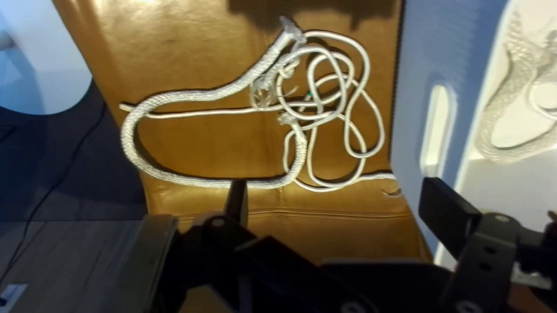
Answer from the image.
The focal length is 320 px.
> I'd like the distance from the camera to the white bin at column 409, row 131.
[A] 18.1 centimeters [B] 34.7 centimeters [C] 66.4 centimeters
[B] 34.7 centimeters
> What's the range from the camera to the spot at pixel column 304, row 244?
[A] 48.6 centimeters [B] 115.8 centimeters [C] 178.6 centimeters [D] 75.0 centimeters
[A] 48.6 centimeters
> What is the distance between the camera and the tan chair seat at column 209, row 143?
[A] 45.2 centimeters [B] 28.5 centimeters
[A] 45.2 centimeters
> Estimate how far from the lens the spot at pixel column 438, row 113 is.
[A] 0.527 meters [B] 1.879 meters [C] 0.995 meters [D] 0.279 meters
[D] 0.279 meters
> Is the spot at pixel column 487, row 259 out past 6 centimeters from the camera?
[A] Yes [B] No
[A] Yes
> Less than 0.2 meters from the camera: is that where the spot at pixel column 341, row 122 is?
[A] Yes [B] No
[B] No
